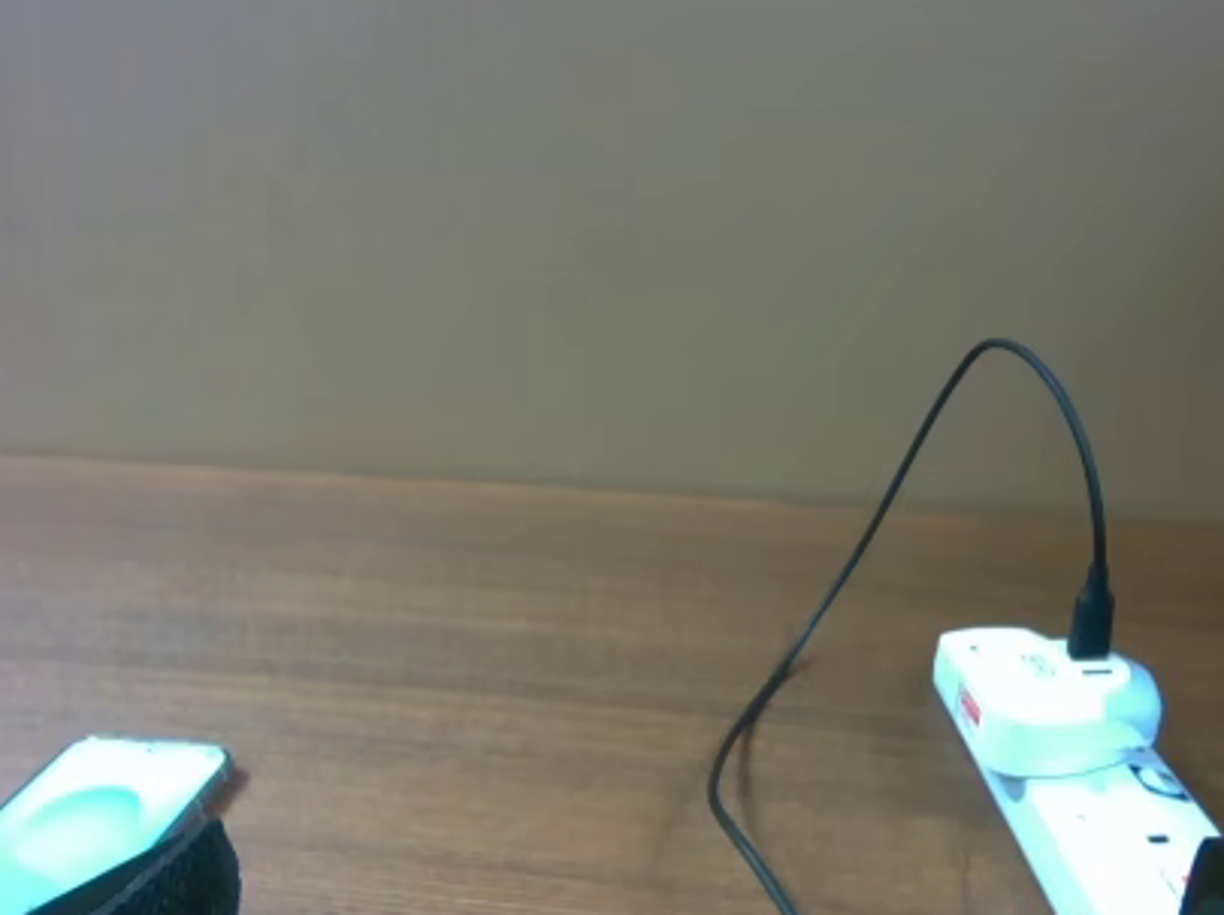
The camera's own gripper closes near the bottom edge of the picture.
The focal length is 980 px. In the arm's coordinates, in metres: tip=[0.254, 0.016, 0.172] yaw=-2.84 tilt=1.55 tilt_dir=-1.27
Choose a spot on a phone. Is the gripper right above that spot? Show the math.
Phone: pixel (119, 792)
Going straight down, the gripper lands: below the image
Offset right in the image: about -0.214 m
Offset up in the image: about 0.209 m
Image right, in the arm's axes = (cos(yaw), sin(yaw)) = (cos(-2.84), sin(-2.84)) = (-0.955, -0.297)
Image up, in the arm's axes = (-sin(yaw), cos(yaw)) = (0.297, -0.955)
Move = offset right * image right + offset up * image up = -0.214 * (-0.955, -0.297) + 0.209 * (0.297, -0.955) = (0.266, -0.136) m
Goal = tip + move = (0.254, 0.016) + (0.266, -0.136) = (0.520, -0.120) m
Distance to move = sqrt(0.266^2 + (-0.136)^2) = 0.299 m
Lined up (within 0.02 m)? 0.299 >= 0.02, so no
